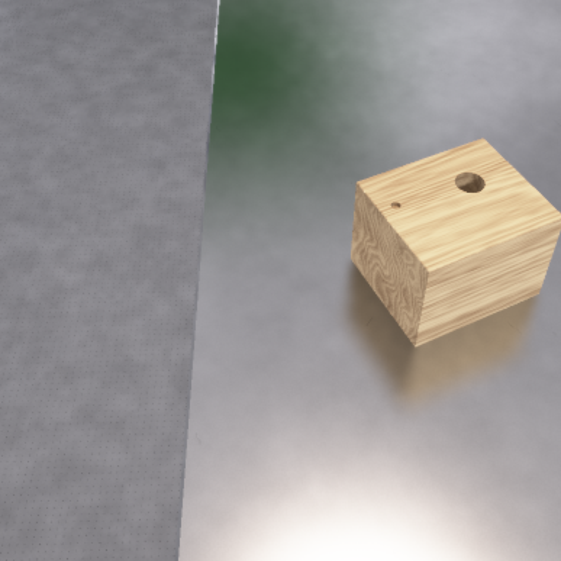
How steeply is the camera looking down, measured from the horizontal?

50 deg

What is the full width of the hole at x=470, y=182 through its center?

0.7 inches

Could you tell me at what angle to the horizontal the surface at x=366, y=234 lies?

90 deg

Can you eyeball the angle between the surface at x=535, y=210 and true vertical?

90 deg

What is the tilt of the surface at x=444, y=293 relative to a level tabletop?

90 deg

